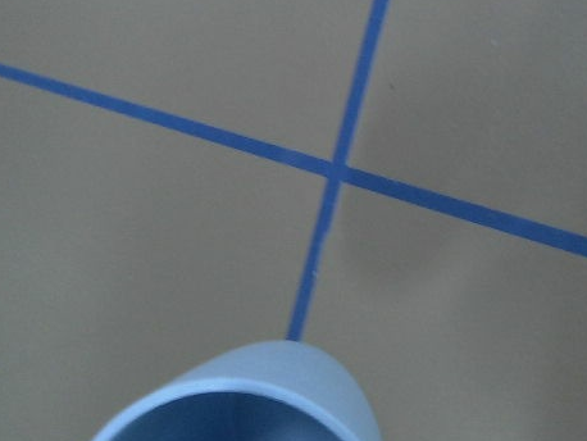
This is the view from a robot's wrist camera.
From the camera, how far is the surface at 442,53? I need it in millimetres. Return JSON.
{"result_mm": 327}
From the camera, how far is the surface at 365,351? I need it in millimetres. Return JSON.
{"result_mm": 350}
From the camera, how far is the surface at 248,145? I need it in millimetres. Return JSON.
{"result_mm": 383}
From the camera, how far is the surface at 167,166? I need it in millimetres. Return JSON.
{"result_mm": 412}
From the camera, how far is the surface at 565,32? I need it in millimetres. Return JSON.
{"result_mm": 298}
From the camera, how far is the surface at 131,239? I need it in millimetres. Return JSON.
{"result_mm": 426}
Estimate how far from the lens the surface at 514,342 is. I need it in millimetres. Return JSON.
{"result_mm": 312}
